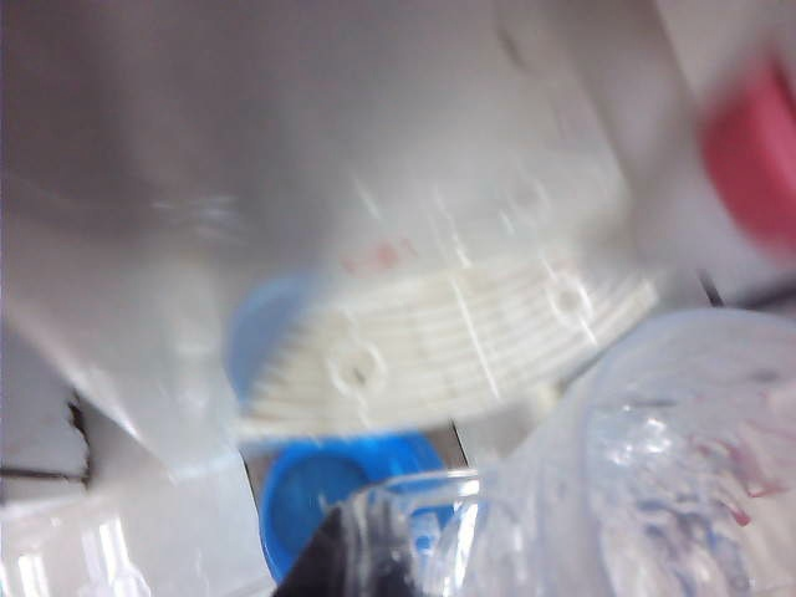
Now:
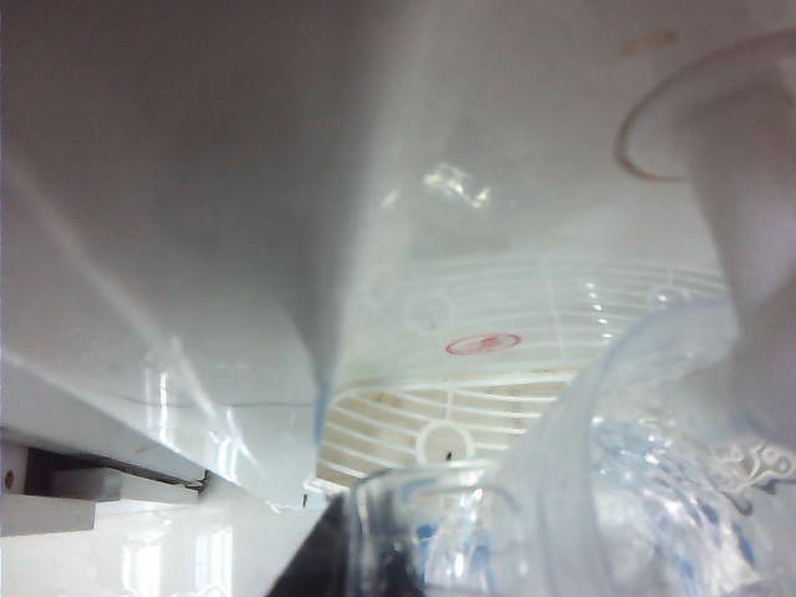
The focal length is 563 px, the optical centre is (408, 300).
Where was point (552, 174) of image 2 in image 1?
out of view
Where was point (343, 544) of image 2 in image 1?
on the gripper
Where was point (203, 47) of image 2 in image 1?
out of view
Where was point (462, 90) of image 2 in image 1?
out of view
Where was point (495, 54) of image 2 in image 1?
out of view
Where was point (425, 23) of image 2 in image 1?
out of view
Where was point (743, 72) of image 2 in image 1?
out of view
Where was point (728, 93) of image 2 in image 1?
out of view
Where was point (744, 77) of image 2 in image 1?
out of view
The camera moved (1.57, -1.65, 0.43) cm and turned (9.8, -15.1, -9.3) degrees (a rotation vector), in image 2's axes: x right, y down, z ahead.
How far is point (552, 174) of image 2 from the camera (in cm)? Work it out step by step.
Same point in image 1: out of view, so can't triangulate
Depth ~ 7.5 cm
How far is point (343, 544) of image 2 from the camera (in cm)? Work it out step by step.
Same point in image 1: it moves with the camera, so can't triangulate
Depth ~ 8.4 cm
